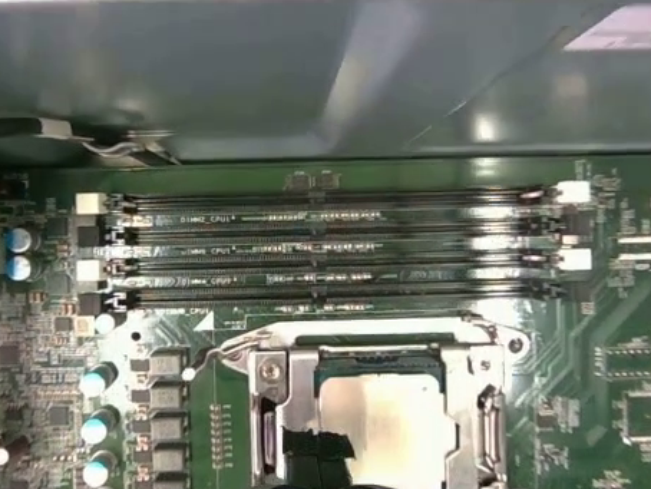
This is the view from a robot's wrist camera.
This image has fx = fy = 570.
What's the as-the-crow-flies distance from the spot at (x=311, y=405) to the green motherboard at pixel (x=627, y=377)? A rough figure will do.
0.11 meters
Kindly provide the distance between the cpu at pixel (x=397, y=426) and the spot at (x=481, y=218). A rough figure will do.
0.07 meters
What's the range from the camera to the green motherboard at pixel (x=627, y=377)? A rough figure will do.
0.20 meters
